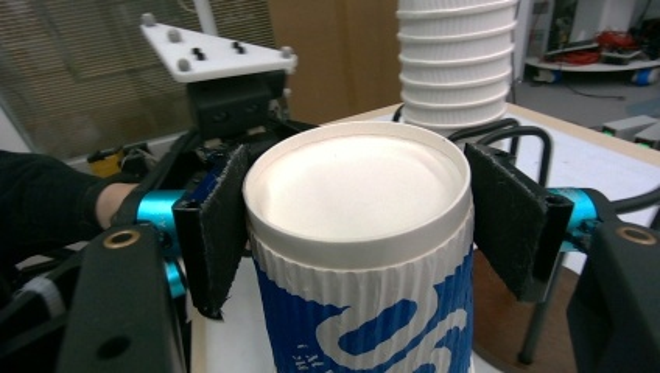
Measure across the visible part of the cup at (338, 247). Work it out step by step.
Real size ≈ 5.7 cm
Edges: (252, 247), (472, 247)
Size in pixels = 472 - 252 = 220 px
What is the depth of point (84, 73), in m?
2.152
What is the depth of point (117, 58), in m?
2.163
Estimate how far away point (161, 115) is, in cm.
241.5
